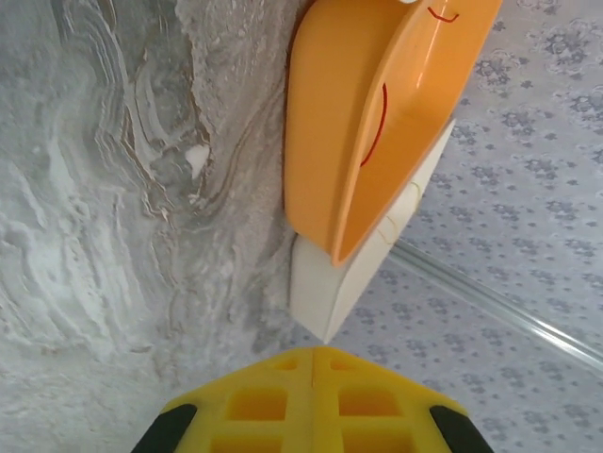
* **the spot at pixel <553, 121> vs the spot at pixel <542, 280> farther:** the spot at pixel <542, 280>
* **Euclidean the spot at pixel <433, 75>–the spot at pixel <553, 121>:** 17.8 cm
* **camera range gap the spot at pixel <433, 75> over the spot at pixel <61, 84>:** 37.7 cm
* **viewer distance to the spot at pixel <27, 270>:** 15.4 cm
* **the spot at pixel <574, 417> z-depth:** 73.2 cm
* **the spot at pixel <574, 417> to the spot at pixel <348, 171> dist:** 81.9 cm
